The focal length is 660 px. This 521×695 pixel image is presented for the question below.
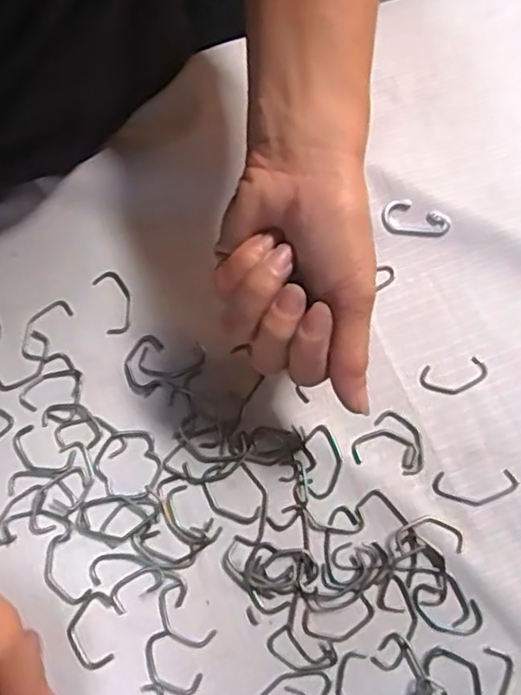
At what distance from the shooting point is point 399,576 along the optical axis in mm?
320

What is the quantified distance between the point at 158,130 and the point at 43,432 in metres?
0.19

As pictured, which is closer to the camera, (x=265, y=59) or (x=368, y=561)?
(x=265, y=59)

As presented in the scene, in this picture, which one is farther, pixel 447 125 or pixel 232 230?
pixel 447 125

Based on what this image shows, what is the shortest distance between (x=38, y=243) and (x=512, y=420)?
0.28 meters

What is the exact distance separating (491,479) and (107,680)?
21.3 centimetres

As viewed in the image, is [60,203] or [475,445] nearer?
[475,445]

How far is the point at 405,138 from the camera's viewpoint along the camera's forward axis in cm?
39.8

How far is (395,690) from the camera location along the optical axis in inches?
11.95

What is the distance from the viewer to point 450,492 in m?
0.33

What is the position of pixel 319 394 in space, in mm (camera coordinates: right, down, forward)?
(31, 25, 347)

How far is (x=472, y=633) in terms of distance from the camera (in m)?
0.31

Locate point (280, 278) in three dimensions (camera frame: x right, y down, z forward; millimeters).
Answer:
(9, -30, 284)

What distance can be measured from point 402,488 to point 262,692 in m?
0.12

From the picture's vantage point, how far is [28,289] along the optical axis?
0.37 meters

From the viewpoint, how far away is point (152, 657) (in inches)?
12.24

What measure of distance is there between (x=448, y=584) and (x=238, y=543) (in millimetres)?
104

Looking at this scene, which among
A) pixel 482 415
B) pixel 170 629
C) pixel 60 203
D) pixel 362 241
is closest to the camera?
pixel 362 241

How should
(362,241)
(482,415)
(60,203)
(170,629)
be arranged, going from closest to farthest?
(362,241) → (170,629) → (482,415) → (60,203)

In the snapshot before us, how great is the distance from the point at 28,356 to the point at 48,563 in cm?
11.2

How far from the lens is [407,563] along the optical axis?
322 millimetres

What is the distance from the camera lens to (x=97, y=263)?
375mm

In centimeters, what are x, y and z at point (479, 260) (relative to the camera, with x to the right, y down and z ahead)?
(12.2, -4.9, 37.0)
